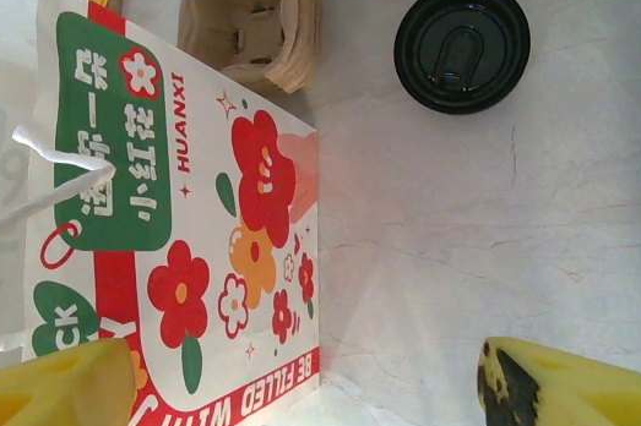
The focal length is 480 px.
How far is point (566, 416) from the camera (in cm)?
6.4
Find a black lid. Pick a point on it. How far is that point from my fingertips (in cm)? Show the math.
Where the fingertips would meet: pixel (304, 363), depth ≈ 9.3 cm
Black lid: pixel (465, 38), depth ≈ 34.6 cm
Ahead = object depth − fingertip depth = 34.6 − 9.3 = 25.3 cm
Right of the fingertips ≈ 12.0 cm
Down from the fingertips ≈ -13.8 cm
Straight-line distance = √(ahead² + right² + down²) = √(25.3² + 12.0² + (-13.8)²) = 31.2 cm
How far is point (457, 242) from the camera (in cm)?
35.3
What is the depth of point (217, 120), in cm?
26.7
